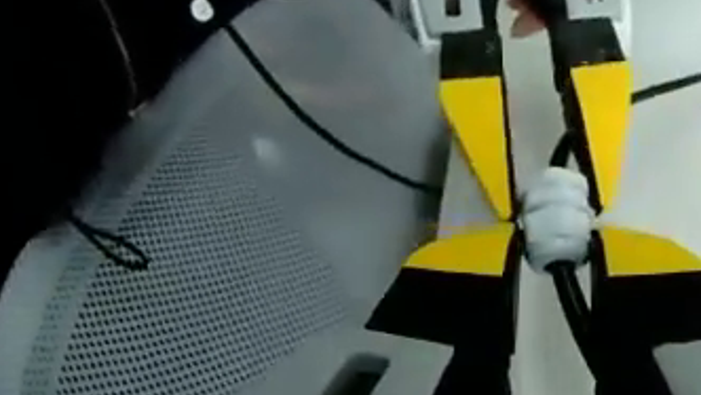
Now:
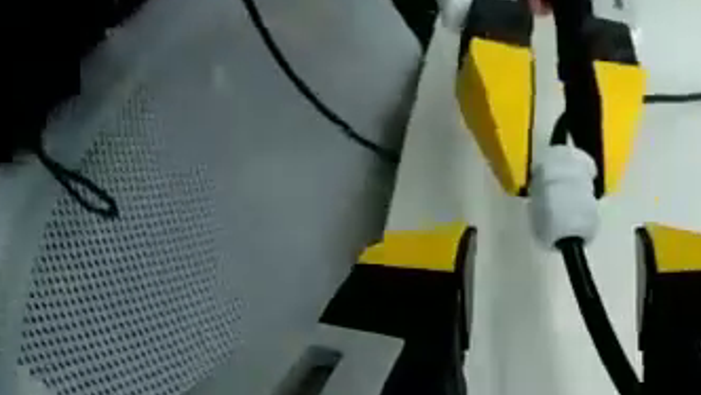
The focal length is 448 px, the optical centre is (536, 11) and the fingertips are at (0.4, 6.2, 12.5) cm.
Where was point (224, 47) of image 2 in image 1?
[248, 115]
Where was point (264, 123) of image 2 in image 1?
[298, 177]
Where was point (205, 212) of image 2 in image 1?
[247, 266]
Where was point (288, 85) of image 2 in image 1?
[316, 139]
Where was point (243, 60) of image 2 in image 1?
[268, 124]
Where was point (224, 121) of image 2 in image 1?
[257, 181]
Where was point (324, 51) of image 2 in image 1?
[350, 101]
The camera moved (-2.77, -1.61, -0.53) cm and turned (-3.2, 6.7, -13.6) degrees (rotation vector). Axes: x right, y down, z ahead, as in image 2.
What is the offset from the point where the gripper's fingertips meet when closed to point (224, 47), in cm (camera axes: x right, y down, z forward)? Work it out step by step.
In image 1: (248, 115)
Lens distortion: significant, but it mostly cancels in the depth
With the camera's turn undone = (248, 115) rotated by (3.2, -6.7, 13.6) degrees = (155, 15)
Parallax in x = 155 − 224 = -69 px
Pixels from centre = 155 − 536 = -381 px
Depth = (focal length × move right − pixels from centre × move ahead) / parallax = (448 × (-2.77) − (-381) × (-0.53)) / (-69) = (-1240.96 − 201.93) / (-69) = -1442.89 / (-69) = 20.9 cm
Right of the camera ≈ -17.7 cm
Down from the camera ≈ 2.1 cm
Offset = (right, down, depth) − fingertips = (-17.7, 2.1, 20.9) − (0.4, 6.2, 12.5) = (-18.1, -4.1, 8.4) cm
Between the fingers? no
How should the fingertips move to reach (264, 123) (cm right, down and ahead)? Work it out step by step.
In image 1: (298, 177)
Lens distortion: significant, but it mostly cancels in the depth
With the camera's turn undone = (298, 177) rotated by (3.2, -6.7, 13.6) degrees = (198, 91)
Parallax in x = 198 − 264 = -66 px
Pixels from centre = 198 − 536 = -338 px
Depth = (focal length × move right − pixels from centre × move ahead) / parallax = (448 × (-2.77) − (-338) × (-0.53)) / (-66) = (-1240.96 − 179.14) / (-66) = -1420.1 / (-66) = 21.5 cm
Right of the camera ≈ -15.4 cm
Down from the camera ≈ 6.4 cm
Offset = (right, down, depth) − fingertips = (-15.4, 6.4, 21.5) − (0.4, 6.2, 12.5) = (-15.8, 0.2, 9.0) cm
Between the fingers? no
